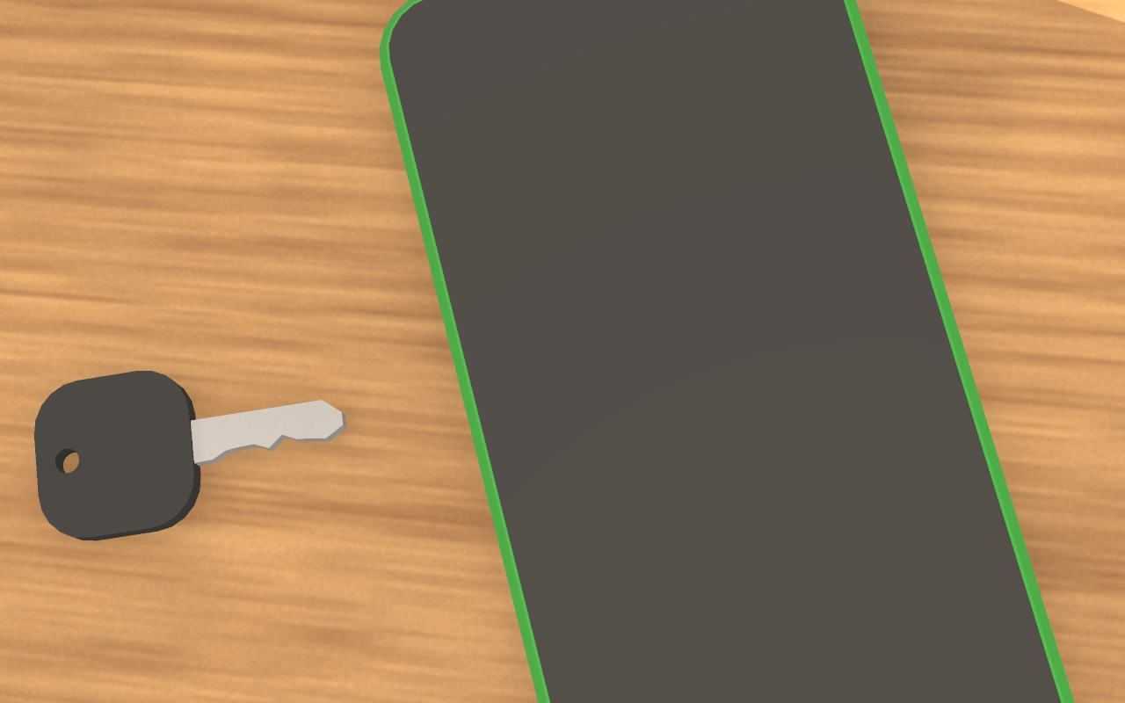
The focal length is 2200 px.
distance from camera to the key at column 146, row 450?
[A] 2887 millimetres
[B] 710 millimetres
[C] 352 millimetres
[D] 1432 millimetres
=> C
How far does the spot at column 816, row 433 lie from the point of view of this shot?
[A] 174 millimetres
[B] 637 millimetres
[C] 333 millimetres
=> C
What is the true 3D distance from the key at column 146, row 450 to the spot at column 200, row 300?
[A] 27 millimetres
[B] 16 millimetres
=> A
